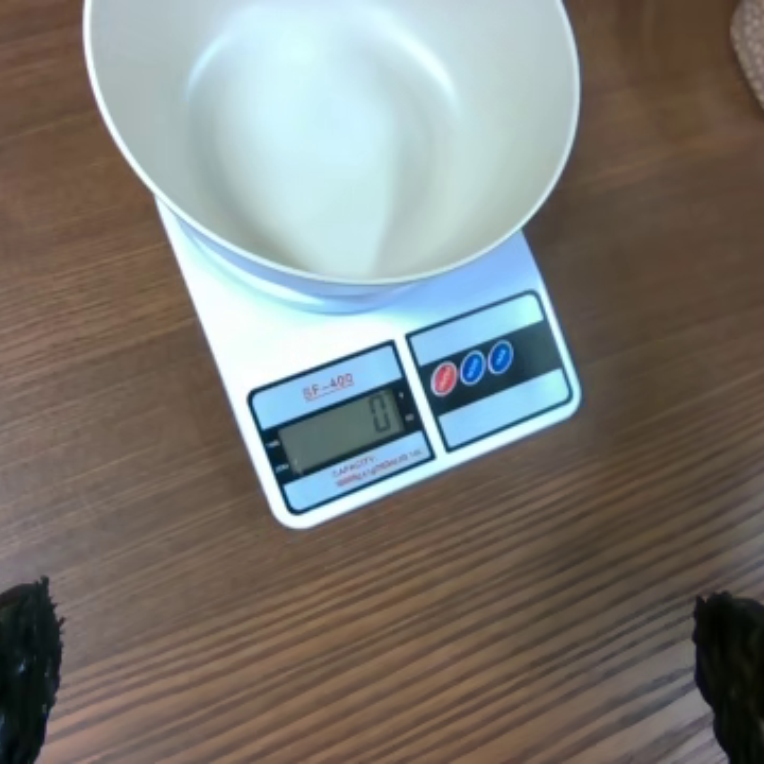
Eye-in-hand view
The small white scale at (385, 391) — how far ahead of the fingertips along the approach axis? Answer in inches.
7.7

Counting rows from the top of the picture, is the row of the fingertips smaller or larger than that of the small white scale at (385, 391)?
larger

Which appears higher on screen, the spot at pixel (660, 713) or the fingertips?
the fingertips

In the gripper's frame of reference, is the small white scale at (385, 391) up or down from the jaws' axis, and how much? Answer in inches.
down by 2.4

